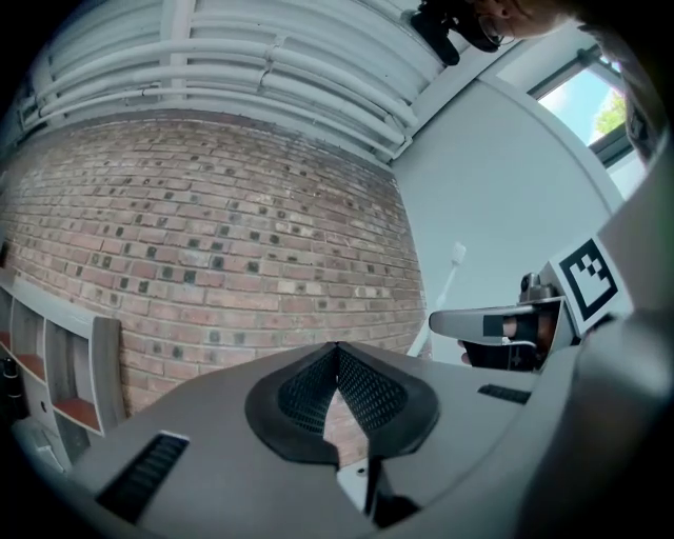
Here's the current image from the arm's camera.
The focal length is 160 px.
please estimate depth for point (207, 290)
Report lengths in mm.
409
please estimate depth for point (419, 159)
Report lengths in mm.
1004
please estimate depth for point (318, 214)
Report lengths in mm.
695
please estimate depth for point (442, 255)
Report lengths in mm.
830
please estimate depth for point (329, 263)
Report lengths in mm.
642
